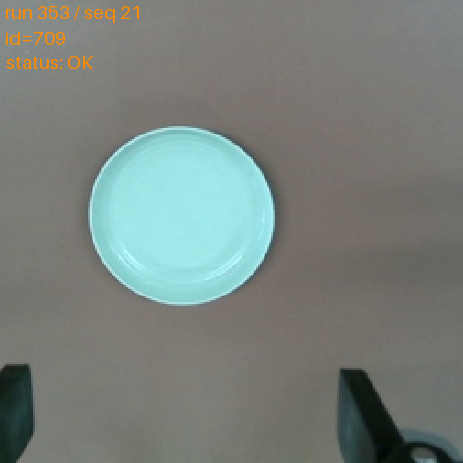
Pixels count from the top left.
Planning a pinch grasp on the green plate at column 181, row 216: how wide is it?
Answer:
roughly 7.8 inches
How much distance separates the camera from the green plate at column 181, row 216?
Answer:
roughly 22.9 inches
